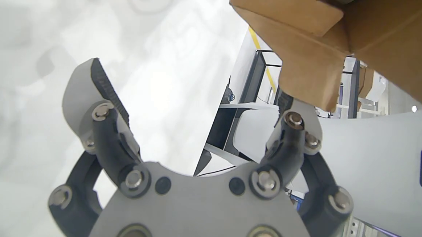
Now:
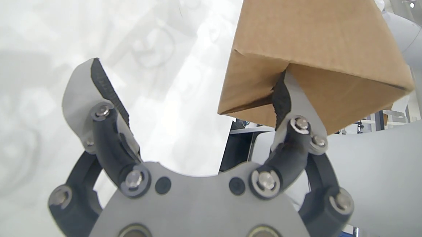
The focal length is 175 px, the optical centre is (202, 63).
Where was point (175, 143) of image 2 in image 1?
[165, 117]
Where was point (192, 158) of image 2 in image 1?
[181, 131]
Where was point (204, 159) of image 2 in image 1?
[192, 133]
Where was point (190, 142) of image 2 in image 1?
[180, 116]
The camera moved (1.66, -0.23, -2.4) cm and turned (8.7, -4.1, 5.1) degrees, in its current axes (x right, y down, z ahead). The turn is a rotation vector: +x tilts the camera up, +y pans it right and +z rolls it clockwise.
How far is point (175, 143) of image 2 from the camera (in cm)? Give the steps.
Match in image 1: (165, 117)
Lens distortion: small
Without the rotation = (165, 117) rotated by (-8.7, 4.1, -5.1) degrees = (182, 150)
Disparity in x = 182 - 175 = 7 px, too small to triangulate
Depth ≈ 30.5 cm
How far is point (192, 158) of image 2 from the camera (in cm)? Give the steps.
Match in image 1: (181, 131)
Lens distortion: small
Without the rotation = (181, 131) rotated by (-8.7, 4.1, -5.1) degrees = (200, 164)
Disparity in x = 200 - 192 = 8 px, too small to triangulate
Depth ≈ 33.7 cm
